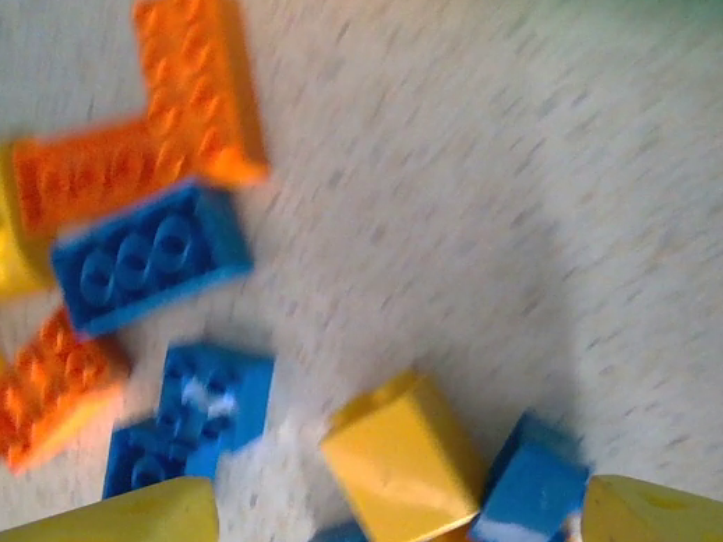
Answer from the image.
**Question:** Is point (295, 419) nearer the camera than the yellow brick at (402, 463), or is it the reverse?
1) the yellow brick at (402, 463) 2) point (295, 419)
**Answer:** 1

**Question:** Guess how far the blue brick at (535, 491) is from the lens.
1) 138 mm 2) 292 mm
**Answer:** 1

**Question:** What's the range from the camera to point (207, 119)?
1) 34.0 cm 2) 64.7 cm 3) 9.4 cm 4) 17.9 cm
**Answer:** 4

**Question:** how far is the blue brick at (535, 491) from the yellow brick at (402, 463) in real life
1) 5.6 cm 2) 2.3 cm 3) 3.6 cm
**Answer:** 3

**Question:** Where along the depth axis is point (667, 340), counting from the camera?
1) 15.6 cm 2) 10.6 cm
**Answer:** 1

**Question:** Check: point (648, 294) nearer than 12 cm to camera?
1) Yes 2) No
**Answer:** 2

